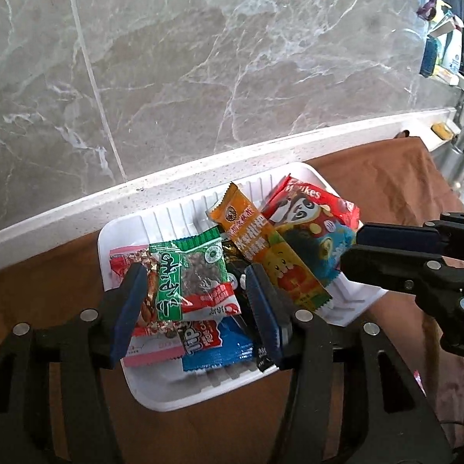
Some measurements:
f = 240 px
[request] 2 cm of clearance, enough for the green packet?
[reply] no
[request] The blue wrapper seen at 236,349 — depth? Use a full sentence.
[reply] The distance from the camera to the blue wrapper seen at 236,349 is 16.3 cm.
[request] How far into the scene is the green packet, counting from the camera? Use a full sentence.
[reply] In camera coordinates, the green packet has a depth of 17.4 cm.
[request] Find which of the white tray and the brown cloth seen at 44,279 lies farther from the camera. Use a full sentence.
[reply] Between the white tray and the brown cloth seen at 44,279, the one lying at greater depth is the brown cloth.
